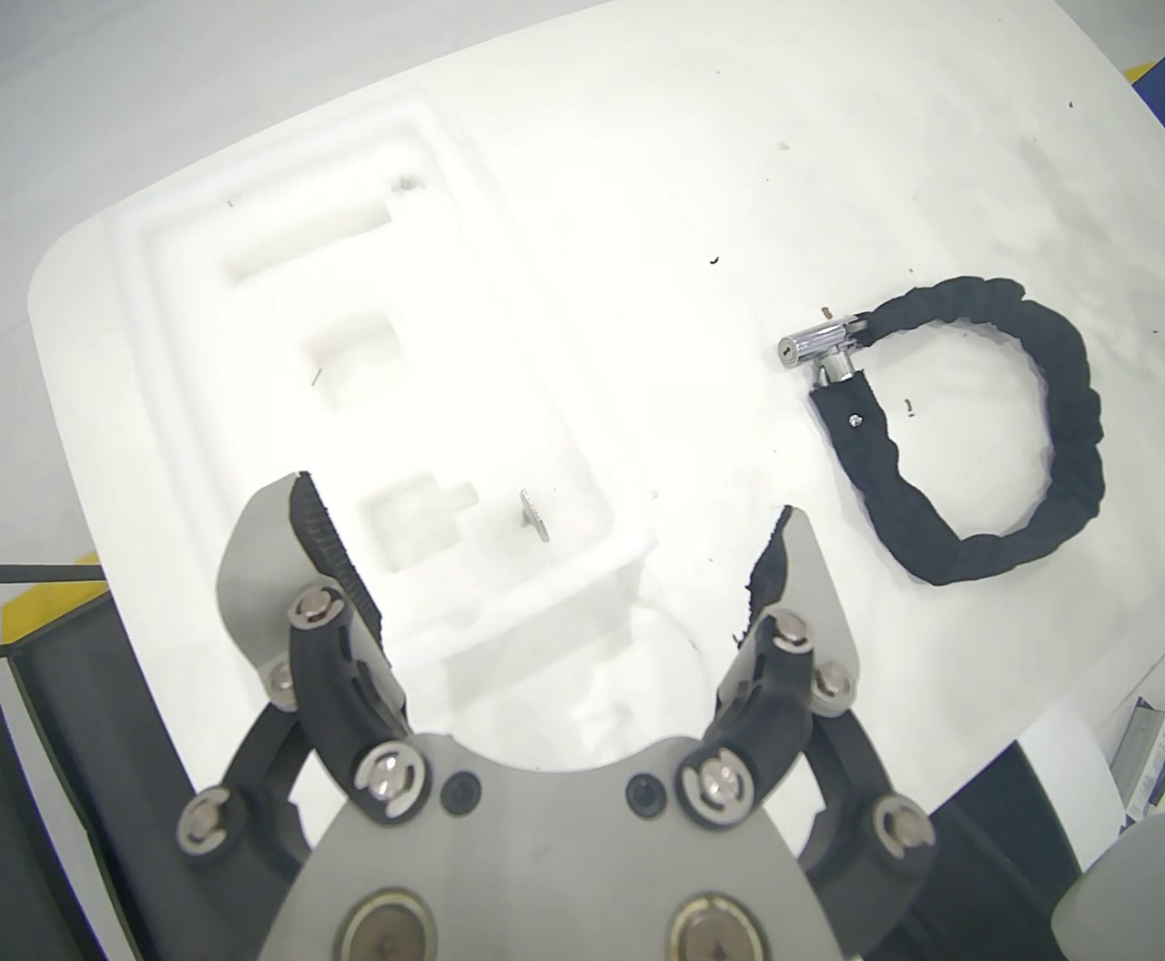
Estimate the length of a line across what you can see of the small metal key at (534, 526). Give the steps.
Real size ≈ 2.5 cm
Endpoints: (520, 500), (544, 542)
Size in the image = √((544 − 520)² + (542 − 500)²) = 48 px
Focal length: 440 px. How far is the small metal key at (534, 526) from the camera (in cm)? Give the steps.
Depth = focal length × real size ÷ size in the image = 440 × 2.5 ÷ 48 = 22.9 cm
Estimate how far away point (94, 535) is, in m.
0.240
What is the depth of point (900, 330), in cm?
28.2
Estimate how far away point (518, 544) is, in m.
0.220
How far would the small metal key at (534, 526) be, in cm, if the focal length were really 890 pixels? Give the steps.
Depth = focal length × real size ÷ size in the image = 890 × 2.5 ÷ 48 = 46.4 cm
